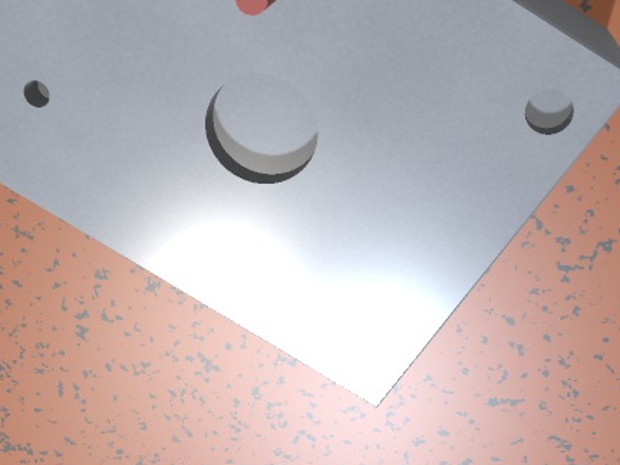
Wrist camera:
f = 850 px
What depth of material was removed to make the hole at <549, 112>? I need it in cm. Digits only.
0.4
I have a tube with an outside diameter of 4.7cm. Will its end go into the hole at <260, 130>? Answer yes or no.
no
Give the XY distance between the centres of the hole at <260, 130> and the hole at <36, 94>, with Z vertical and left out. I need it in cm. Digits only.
4.4
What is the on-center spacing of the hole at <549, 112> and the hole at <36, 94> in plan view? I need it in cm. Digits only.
9.6
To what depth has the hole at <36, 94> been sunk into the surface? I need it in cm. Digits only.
0.6
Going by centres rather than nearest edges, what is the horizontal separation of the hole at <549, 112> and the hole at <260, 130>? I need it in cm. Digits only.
5.2
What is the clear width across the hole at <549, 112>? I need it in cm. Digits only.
0.8
